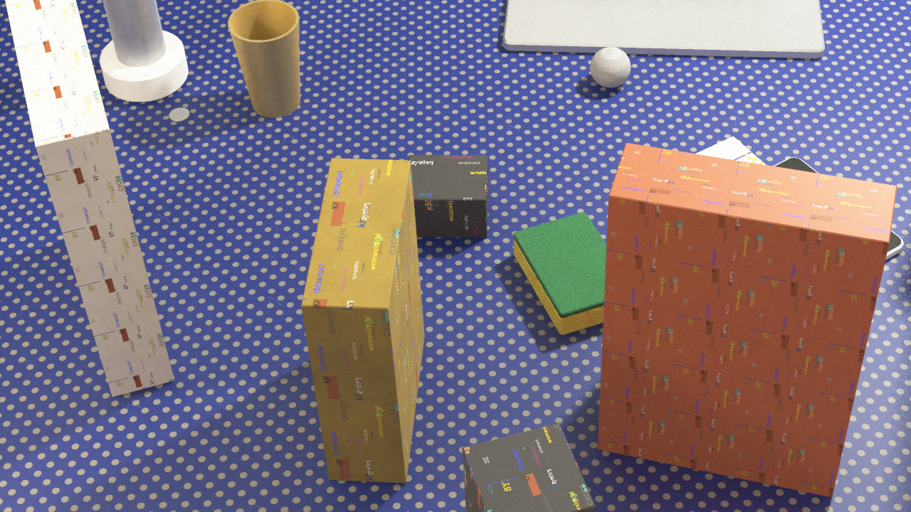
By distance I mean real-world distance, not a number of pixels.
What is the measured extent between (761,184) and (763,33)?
599 millimetres

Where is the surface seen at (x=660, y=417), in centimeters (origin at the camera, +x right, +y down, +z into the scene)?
(16.0, 12.7, 122.0)

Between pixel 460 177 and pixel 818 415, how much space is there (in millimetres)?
426

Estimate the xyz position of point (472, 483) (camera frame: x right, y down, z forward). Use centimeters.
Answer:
(1.1, 14.9, 102.3)

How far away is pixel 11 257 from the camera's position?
4.775 ft

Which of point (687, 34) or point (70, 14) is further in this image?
point (687, 34)

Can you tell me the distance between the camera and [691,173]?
1081mm

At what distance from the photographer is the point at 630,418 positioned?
4.038 feet

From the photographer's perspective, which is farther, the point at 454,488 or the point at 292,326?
the point at 292,326

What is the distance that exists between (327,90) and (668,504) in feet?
1.995

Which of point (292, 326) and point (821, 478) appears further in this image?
point (292, 326)

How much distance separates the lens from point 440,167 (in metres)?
1.447

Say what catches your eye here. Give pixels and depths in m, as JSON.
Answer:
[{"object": "box", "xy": [737, 313], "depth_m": 1.114}]

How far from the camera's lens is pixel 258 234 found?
146.4cm

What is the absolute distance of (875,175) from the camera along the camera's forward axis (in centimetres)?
148.8

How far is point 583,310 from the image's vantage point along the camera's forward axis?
4.412ft

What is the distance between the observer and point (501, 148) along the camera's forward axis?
153.6 cm

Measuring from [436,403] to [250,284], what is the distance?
0.224 meters
